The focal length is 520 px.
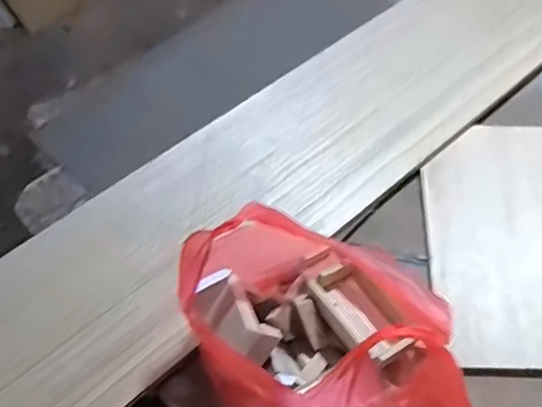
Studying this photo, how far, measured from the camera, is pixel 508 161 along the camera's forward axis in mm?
867

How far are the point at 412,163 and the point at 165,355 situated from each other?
1.631 feet

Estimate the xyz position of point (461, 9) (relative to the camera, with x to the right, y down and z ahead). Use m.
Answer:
(0.389, -0.391, 1.062)

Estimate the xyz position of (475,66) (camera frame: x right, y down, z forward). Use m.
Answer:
(0.393, -0.259, 0.986)

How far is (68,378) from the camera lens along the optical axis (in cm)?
71.3

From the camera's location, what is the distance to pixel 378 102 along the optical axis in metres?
0.937

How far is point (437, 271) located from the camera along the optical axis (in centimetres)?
76.8

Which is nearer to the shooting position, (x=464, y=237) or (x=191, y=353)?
(x=191, y=353)

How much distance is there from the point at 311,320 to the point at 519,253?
0.397 metres

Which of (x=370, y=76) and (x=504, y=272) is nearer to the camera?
(x=504, y=272)

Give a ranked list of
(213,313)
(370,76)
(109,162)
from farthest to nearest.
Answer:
(109,162) > (370,76) > (213,313)

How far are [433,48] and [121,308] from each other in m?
0.742

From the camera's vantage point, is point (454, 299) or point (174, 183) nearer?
point (454, 299)

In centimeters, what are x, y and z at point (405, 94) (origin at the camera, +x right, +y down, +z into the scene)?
(24.6, -19.7, 94.9)

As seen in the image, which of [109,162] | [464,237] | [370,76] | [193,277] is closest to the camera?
[193,277]

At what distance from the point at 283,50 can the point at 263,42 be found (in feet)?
0.193

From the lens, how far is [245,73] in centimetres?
123.0

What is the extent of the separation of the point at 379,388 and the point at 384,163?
479 millimetres

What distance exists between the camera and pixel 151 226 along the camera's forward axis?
0.841 m

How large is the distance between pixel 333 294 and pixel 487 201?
14.53 inches

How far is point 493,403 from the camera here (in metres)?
0.666

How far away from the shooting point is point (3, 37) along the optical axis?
2398 mm

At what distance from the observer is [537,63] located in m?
0.988
